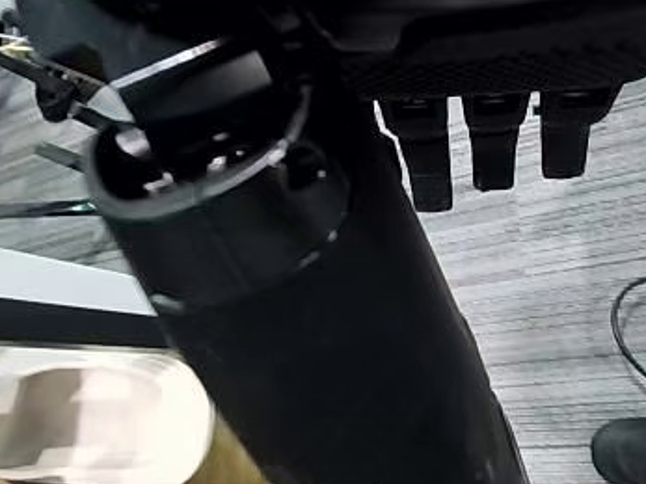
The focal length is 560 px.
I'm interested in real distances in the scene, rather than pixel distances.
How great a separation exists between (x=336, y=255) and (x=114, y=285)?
1.386ft

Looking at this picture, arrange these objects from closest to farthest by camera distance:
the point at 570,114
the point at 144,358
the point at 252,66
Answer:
1. the point at 252,66
2. the point at 570,114
3. the point at 144,358

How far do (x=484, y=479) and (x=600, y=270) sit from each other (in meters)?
0.564

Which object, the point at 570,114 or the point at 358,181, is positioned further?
the point at 570,114

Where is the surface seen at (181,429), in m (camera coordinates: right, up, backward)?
(-0.094, -0.128, -0.411)

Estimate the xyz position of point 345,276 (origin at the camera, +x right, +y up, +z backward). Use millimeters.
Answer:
(3, -4, -69)

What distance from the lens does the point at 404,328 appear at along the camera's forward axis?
2.93 inches

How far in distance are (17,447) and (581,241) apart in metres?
0.546

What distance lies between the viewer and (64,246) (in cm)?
110.9

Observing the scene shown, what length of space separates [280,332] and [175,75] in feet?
0.103

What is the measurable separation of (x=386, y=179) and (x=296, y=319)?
21mm

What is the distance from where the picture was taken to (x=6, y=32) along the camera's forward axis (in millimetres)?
1293

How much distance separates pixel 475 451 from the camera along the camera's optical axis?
0.274 ft

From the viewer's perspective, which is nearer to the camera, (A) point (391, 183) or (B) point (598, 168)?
(A) point (391, 183)

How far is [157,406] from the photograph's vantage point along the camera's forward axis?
426 millimetres

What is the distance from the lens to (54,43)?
0.227 feet

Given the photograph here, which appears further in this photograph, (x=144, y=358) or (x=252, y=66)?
(x=144, y=358)

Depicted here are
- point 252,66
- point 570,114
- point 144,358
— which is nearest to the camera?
point 252,66

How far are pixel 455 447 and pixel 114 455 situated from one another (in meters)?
0.409

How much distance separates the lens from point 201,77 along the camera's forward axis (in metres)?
0.063

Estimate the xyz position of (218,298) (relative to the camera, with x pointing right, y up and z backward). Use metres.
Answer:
(-0.012, -0.007, -0.068)

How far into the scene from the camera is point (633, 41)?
5.9 centimetres

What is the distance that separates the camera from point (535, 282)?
2.016ft
